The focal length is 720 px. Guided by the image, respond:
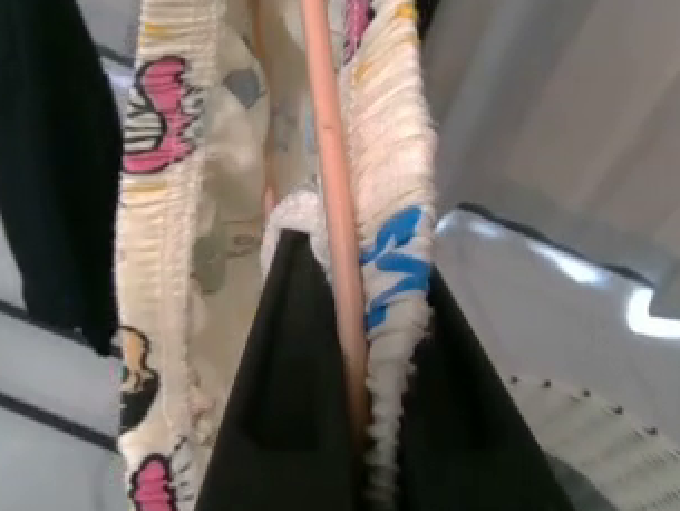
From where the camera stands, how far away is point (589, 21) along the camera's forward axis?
109.9 centimetres

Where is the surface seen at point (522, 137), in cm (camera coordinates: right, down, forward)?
(31.9, -21.0, 130.5)

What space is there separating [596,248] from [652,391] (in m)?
0.284

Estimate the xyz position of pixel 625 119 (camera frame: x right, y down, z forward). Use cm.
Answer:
(46.0, -22.2, 120.8)

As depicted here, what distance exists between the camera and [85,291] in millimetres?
691

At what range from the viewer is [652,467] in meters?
0.840

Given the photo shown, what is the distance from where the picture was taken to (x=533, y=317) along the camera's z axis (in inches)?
55.18

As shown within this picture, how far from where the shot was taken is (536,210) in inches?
56.26

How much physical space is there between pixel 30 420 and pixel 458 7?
93.5 centimetres

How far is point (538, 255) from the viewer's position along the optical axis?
1477 mm

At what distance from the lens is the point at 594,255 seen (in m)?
1.464

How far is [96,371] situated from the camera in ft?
3.809

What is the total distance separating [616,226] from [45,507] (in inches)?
43.21

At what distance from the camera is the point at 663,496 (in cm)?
85.0

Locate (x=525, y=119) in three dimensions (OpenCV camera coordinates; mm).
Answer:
(314, -235, 1268)
